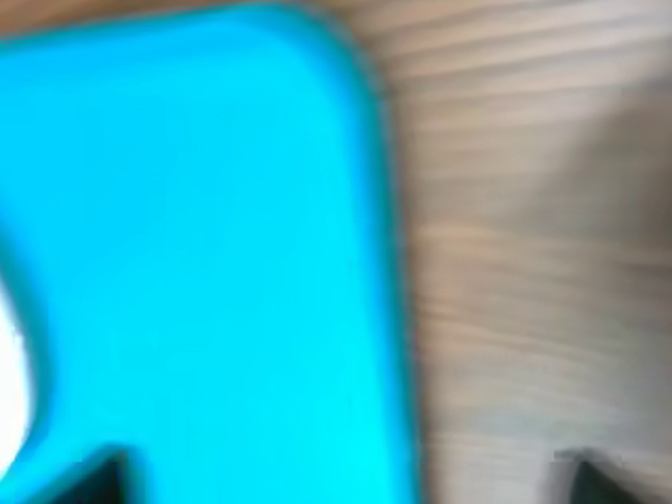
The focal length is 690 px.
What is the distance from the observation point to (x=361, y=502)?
0.31m

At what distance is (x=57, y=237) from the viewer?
352 mm

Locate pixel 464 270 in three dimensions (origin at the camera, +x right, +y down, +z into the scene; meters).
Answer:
(0.047, 0.007, 0.251)

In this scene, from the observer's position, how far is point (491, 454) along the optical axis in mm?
269

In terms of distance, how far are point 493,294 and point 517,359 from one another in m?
0.03

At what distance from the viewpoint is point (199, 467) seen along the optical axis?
353 mm

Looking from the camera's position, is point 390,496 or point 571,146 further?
point 390,496

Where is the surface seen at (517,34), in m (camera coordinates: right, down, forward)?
(0.058, -0.069, 0.216)

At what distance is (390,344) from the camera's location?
0.27 meters

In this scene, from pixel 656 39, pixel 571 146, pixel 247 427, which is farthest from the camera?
pixel 247 427

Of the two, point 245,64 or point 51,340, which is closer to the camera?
point 245,64

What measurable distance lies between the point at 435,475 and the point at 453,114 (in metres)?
0.15

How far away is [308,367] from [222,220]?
0.07 meters

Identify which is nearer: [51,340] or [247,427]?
[247,427]

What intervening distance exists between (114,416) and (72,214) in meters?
0.11

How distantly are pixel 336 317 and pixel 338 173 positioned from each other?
2.39 inches

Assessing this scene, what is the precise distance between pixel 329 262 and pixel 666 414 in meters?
0.13

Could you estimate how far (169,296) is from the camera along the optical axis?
12.83 inches

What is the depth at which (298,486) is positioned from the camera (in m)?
0.32

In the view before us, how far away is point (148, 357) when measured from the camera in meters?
0.35

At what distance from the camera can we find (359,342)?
28.1 centimetres

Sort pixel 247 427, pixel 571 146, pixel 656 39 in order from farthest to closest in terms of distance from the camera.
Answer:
pixel 247 427
pixel 571 146
pixel 656 39

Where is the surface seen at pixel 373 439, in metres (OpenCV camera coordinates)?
(0.016, 0.079, 0.292)
